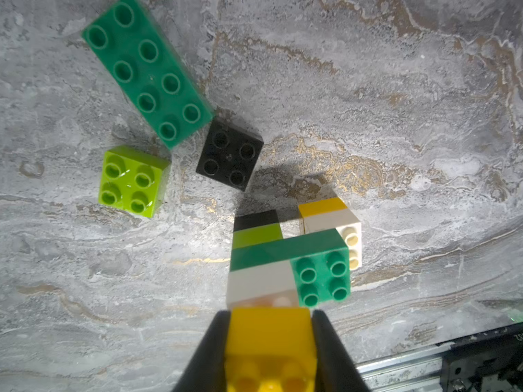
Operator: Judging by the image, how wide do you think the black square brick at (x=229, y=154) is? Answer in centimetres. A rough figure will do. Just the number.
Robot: 3
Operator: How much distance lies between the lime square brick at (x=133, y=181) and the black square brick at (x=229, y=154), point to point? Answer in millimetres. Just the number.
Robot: 58
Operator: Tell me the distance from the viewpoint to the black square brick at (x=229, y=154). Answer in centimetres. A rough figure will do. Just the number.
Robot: 14
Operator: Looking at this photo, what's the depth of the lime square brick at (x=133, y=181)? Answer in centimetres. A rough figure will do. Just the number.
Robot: 13
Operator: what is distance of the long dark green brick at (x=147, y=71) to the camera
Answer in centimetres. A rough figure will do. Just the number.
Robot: 12
